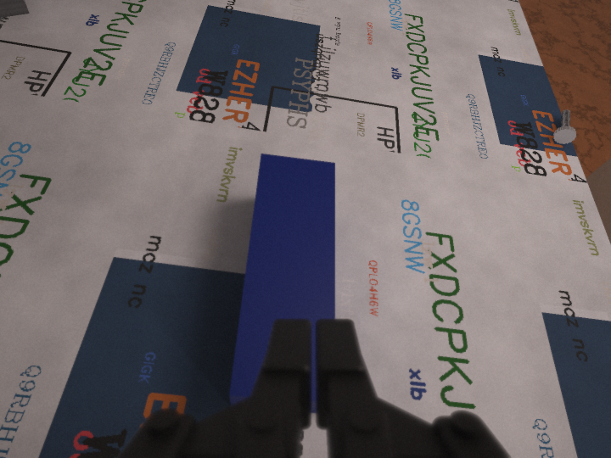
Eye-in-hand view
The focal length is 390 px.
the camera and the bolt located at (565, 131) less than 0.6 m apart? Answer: Yep.
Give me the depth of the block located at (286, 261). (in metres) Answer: 0.175
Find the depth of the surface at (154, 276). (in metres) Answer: 0.204
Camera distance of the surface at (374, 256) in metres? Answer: 0.229
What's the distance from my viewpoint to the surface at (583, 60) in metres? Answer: 1.673
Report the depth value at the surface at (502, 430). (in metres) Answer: 0.190
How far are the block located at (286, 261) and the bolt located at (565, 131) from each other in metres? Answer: 0.253
